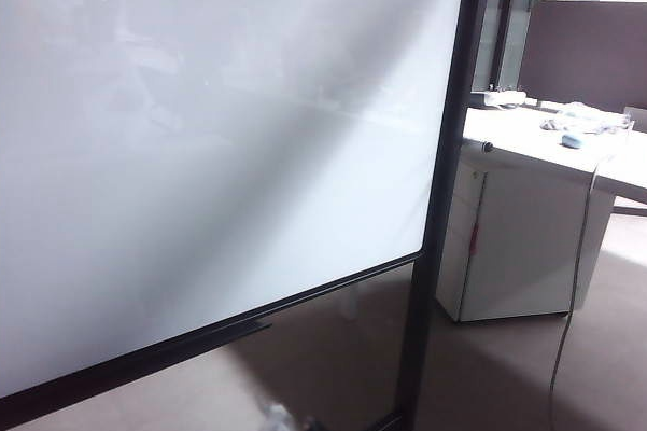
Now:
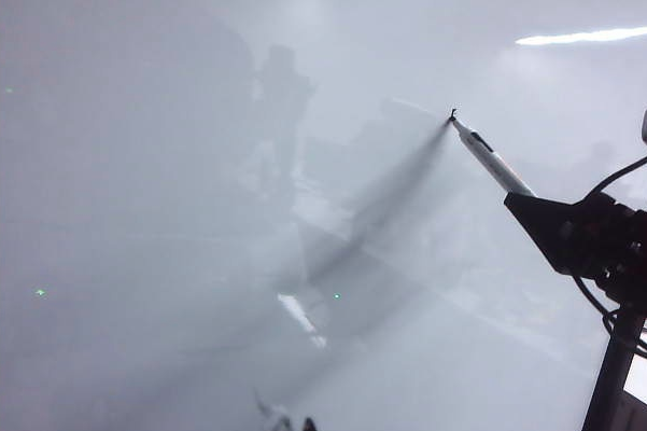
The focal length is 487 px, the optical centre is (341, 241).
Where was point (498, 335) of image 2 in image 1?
out of view
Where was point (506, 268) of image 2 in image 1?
out of view
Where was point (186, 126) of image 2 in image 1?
out of view
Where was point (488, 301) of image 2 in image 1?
out of view
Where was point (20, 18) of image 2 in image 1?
out of view
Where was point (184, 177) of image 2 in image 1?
out of view
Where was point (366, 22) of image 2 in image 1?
out of view
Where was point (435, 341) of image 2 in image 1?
out of view
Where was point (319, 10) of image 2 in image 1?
out of view
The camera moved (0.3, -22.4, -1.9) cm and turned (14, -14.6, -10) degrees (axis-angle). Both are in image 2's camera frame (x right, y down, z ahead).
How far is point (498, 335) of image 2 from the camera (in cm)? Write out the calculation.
In image 1: out of view, so can't triangulate
Depth ≈ 48.8 cm
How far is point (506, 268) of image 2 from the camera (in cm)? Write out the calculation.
In image 1: out of view, so can't triangulate
Depth ≈ 47.0 cm
